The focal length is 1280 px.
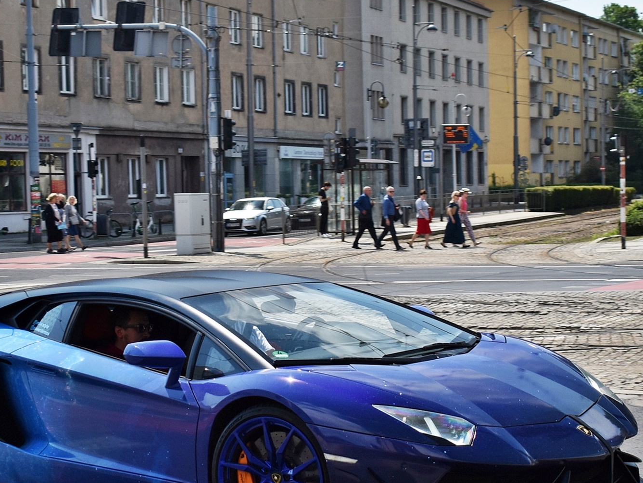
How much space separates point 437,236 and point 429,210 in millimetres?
3947

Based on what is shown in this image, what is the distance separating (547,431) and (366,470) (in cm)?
79

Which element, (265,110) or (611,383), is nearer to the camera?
(611,383)

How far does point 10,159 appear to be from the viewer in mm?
49196

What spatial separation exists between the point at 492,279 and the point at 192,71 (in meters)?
39.9

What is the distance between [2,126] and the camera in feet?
159

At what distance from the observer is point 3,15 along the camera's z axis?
48.8 meters

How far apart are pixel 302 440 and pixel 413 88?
68.0 metres

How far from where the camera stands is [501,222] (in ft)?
173

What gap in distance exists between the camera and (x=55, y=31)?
29.9 metres

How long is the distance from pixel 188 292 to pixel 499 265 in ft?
72.5

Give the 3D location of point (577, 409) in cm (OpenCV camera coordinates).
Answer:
(111, 73, 556)

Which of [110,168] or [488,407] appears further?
[110,168]

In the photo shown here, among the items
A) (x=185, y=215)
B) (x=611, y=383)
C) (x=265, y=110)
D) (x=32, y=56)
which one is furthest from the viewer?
(x=265, y=110)

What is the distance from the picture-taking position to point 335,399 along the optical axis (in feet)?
17.2

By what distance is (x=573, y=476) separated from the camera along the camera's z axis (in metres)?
5.24

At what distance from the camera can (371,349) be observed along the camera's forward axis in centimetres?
591

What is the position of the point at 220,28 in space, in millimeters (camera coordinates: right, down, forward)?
(-3918, -8248, 50118)

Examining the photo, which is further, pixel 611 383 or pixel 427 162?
pixel 427 162

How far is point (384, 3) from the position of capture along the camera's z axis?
7843cm

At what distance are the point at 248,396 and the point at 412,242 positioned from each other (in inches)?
1334

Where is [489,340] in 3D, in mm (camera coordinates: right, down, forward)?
(843, 498, 6435)

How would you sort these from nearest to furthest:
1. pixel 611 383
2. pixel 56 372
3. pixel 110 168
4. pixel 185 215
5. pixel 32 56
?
pixel 56 372 → pixel 611 383 → pixel 185 215 → pixel 32 56 → pixel 110 168
